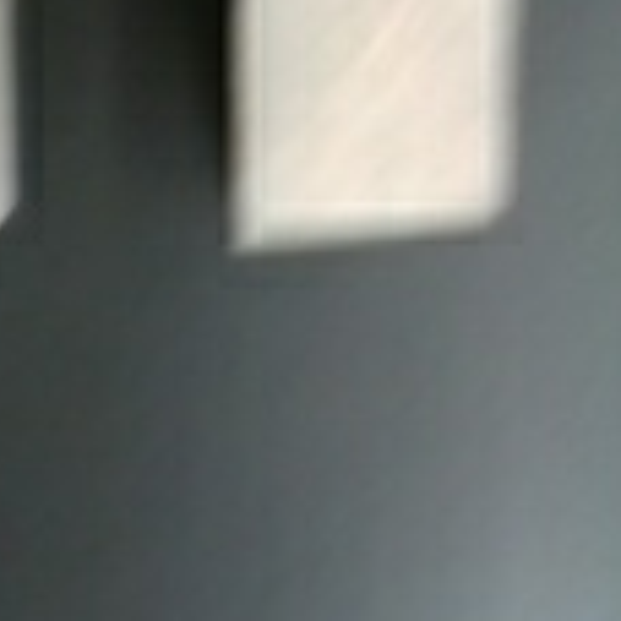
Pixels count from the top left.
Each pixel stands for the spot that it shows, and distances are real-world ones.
direct distance the spot at pixel column 335, row 536–the spot at pixel column 62, row 476: 43 mm
depth of the spot at pixel column 427, row 531: 142 mm
the spot at pixel column 149, row 144 range from camera: 129 mm
the spot at pixel column 563, row 133 ↔ the spot at pixel column 427, row 531 distance: 42 mm
lens-to-spot at pixel column 471, row 280 distance: 139 mm
estimated depth of the spot at pixel column 62, row 476: 129 mm
straight-line distance the spot at pixel column 471, row 280 to the spot at pixel column 449, row 547: 25 mm
the spot at pixel column 335, row 536 depth estimate: 139 mm
